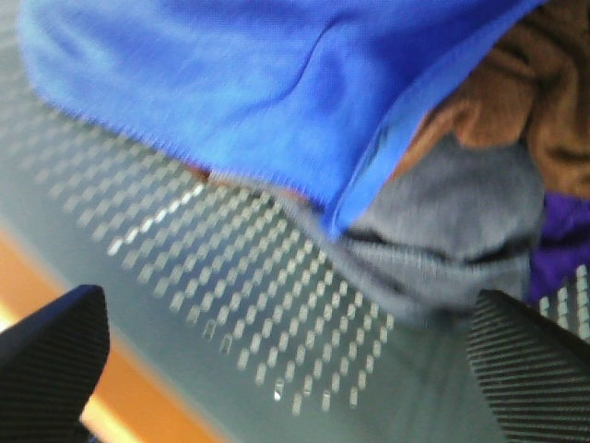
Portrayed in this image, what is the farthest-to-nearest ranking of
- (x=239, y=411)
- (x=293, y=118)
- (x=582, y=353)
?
(x=293, y=118) → (x=239, y=411) → (x=582, y=353)

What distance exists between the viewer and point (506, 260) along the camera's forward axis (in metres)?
0.203

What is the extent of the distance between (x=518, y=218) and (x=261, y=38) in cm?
14.1

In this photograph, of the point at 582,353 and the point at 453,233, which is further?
the point at 453,233

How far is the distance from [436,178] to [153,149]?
0.532 ft

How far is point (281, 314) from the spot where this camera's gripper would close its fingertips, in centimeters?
11.7

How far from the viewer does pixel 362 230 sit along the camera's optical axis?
0.239 metres

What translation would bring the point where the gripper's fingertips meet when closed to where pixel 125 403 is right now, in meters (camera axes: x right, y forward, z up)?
(-0.066, 0.059, -0.048)

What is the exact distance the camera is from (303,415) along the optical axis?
0.202m

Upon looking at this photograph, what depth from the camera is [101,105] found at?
24.3 cm

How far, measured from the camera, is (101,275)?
0.209 metres

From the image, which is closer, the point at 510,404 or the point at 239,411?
the point at 510,404

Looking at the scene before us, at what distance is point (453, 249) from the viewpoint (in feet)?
0.692

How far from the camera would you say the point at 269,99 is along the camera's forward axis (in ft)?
0.763

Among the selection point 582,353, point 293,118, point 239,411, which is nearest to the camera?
point 582,353

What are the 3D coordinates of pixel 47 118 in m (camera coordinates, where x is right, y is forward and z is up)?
(-0.135, 0.252, 0.045)

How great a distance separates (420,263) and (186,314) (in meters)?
0.114

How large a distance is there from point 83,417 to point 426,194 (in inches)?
6.78

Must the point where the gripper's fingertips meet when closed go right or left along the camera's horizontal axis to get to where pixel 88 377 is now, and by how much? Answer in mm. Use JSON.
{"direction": "left", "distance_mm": 49}

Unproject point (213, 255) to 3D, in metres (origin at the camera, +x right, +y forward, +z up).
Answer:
(-0.043, 0.243, -0.029)

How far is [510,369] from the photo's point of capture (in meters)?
0.104

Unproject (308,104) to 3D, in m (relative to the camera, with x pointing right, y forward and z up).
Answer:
(0.008, 0.227, 0.048)

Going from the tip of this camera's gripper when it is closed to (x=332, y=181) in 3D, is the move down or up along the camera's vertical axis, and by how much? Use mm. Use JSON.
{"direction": "up", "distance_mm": 42}

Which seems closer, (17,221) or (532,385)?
(532,385)

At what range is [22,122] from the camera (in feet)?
0.800

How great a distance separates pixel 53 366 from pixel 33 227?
0.137m

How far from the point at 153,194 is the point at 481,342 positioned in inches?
7.42
